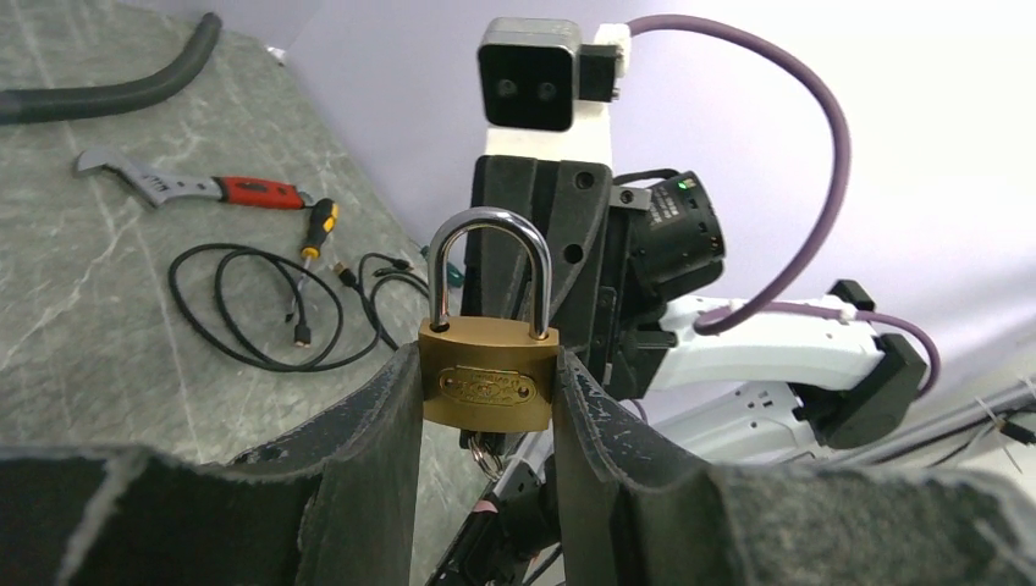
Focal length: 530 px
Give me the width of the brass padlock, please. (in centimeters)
About 3.2 cm.

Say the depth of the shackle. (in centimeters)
I'd estimate 12.6 cm.

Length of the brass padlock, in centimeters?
around 6.0 cm

